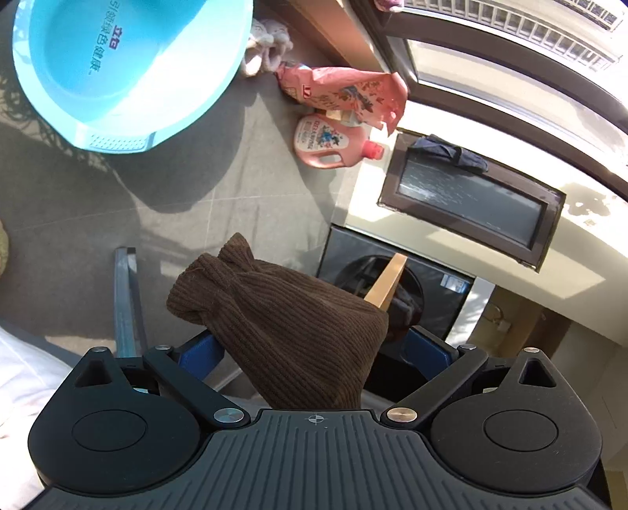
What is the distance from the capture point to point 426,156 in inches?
54.04

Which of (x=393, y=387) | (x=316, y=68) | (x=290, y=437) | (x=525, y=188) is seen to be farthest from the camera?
(x=393, y=387)

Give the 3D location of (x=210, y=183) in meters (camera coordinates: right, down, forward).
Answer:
(-0.263, -0.188, 0.692)

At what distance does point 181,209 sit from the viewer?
635mm

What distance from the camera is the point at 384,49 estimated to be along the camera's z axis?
0.770m

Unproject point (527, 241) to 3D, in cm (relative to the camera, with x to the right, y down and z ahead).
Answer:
(110.6, -8.8, 123.1)

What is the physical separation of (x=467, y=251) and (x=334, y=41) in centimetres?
115.5

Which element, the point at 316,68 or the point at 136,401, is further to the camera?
the point at 316,68

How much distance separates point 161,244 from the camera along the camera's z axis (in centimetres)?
61.9

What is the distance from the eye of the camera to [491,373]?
0.079 metres

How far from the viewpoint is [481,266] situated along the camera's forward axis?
4.416 feet

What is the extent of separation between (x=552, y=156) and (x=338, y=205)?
47.80 inches

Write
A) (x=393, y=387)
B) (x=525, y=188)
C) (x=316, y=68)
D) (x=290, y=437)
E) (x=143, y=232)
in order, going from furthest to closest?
(x=393, y=387) > (x=525, y=188) > (x=316, y=68) > (x=143, y=232) > (x=290, y=437)

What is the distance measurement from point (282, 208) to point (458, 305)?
1.015 meters

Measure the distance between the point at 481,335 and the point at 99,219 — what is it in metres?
2.496

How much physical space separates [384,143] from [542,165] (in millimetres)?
861

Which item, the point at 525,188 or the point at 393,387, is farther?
the point at 393,387

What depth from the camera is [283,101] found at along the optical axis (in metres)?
0.809

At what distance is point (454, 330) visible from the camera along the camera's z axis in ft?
4.768

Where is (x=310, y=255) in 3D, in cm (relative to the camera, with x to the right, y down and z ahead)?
(-2.2, -1.1, 151.4)

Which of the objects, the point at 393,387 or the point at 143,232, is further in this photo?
the point at 393,387

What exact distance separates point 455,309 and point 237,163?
4.112ft

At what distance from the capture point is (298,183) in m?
1.109
